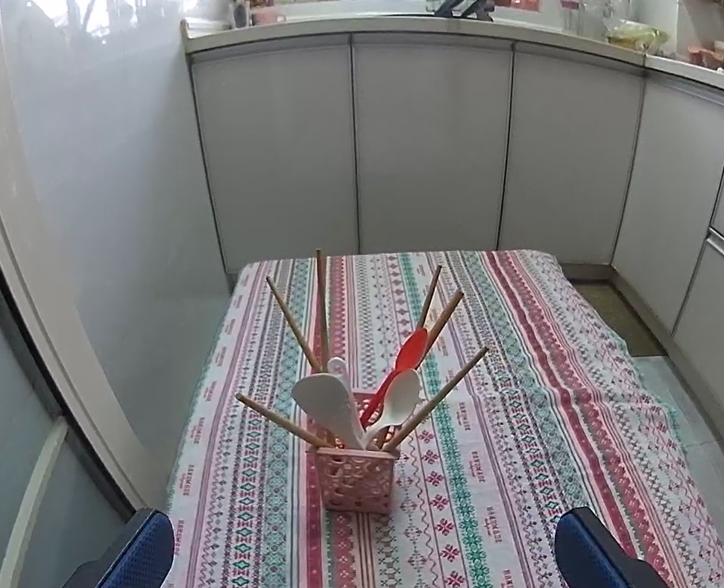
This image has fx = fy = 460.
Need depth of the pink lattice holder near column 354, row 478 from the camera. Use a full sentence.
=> The photo places the pink lattice holder near column 354, row 478 at a depth of 379 mm.
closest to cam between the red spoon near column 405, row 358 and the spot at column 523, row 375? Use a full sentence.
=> Between the red spoon near column 405, row 358 and the spot at column 523, row 375, the lens is nearest to the red spoon near column 405, row 358.
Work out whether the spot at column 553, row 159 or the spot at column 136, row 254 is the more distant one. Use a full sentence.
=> Of the spot at column 553, row 159 and the spot at column 136, row 254, the one with the larger depth is the spot at column 553, row 159.
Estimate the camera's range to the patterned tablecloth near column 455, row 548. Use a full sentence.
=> In camera coordinates, the patterned tablecloth near column 455, row 548 has a depth of 373 mm.
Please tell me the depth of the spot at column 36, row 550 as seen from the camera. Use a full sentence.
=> Relative to the camera, the spot at column 36, row 550 sits at a depth of 277 mm.
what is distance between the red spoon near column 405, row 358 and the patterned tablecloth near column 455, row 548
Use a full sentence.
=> The segment joining the red spoon near column 405, row 358 and the patterned tablecloth near column 455, row 548 has a length of 188 mm.
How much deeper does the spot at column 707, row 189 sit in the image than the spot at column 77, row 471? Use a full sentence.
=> Along the optical axis, the spot at column 707, row 189 is offset behind the spot at column 77, row 471 by 470 mm.
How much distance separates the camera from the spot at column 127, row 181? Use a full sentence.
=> The camera is separated from the spot at column 127, row 181 by 737 mm.
